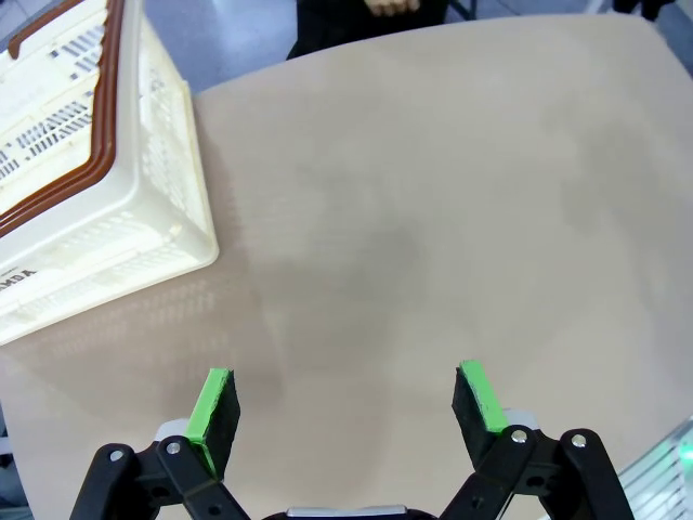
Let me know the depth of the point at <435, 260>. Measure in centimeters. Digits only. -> 38
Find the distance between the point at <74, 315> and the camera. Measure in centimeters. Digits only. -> 38
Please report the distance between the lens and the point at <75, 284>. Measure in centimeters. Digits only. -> 32
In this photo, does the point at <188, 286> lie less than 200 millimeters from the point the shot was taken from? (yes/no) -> no
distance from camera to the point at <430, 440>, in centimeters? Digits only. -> 34
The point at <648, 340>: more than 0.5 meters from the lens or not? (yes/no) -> no
